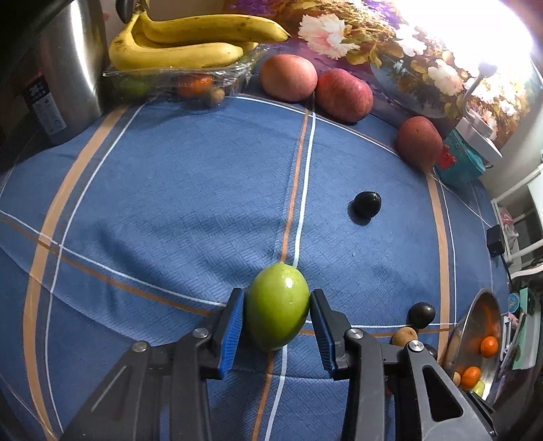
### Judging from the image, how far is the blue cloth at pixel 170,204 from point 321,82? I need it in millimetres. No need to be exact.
226 mm.

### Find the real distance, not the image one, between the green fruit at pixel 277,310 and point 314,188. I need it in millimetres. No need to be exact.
118 mm.

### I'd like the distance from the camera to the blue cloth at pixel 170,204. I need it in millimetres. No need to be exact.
144 mm.

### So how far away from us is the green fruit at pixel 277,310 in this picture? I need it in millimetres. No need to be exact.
106 mm.

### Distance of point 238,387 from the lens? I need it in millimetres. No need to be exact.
114 mm.

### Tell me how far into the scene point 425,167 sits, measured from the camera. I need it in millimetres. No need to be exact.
228 mm.

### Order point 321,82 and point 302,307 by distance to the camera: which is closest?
Point 302,307.

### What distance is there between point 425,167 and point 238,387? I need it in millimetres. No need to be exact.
333 mm.

